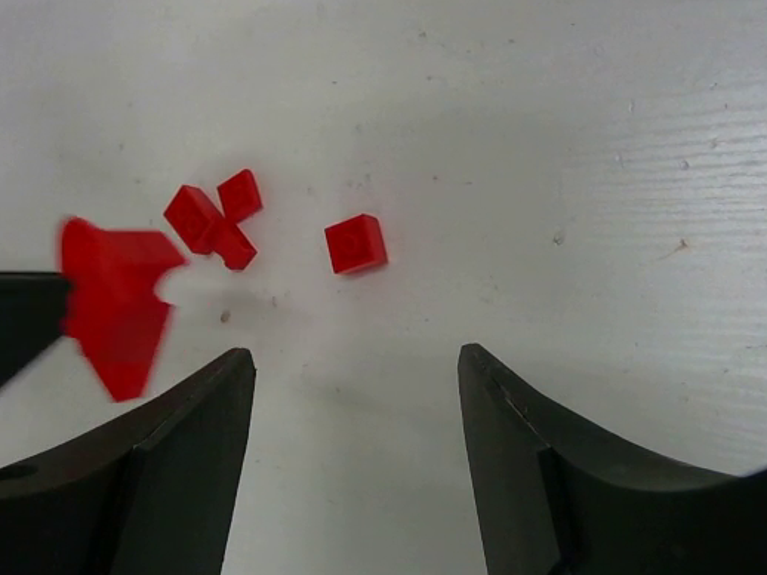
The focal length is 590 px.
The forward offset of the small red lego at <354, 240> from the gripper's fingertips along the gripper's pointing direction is 2.2 inches.
